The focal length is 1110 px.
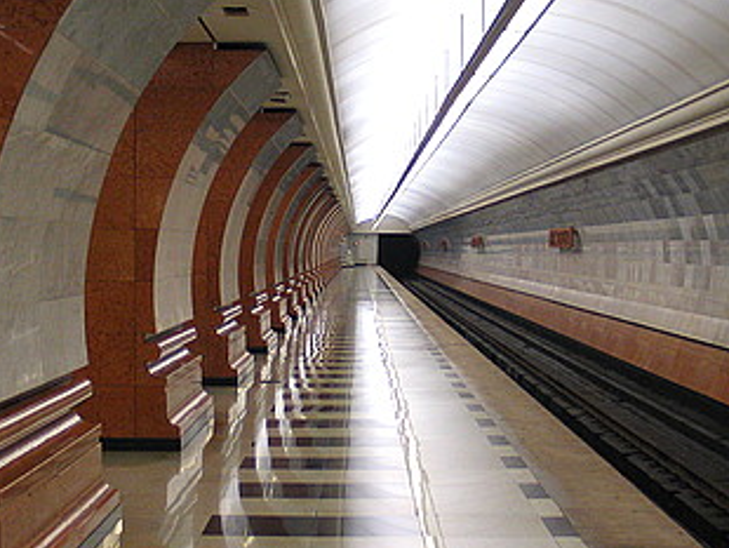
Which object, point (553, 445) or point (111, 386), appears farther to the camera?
point (553, 445)

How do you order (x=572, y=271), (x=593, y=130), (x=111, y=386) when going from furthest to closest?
(x=572, y=271)
(x=593, y=130)
(x=111, y=386)

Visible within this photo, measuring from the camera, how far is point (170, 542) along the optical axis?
548 centimetres

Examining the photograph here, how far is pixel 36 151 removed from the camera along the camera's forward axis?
470cm

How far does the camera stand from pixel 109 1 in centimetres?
477

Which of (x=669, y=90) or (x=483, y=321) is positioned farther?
(x=483, y=321)

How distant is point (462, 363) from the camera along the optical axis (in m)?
15.1

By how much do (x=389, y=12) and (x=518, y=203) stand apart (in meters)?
14.9

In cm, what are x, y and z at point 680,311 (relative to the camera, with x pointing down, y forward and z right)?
(45, 1333, 380)

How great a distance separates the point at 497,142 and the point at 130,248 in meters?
11.8

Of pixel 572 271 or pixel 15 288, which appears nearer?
pixel 15 288

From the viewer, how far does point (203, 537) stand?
220 inches

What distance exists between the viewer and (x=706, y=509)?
7.99m

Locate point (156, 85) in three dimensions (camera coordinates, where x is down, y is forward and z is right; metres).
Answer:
(-1.40, 8.42, -1.55)

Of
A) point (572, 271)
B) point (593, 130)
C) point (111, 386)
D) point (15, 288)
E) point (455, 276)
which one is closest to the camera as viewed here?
point (15, 288)

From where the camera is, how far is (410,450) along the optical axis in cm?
806

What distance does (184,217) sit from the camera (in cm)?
890

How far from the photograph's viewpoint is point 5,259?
464cm

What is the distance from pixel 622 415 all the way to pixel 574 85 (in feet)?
12.4

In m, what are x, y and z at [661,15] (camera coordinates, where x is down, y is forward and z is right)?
(-2.14, 9.32, 2.47)

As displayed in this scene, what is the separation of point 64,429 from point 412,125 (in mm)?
12373

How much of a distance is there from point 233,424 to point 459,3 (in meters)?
4.10

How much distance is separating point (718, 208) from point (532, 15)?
5.61 m
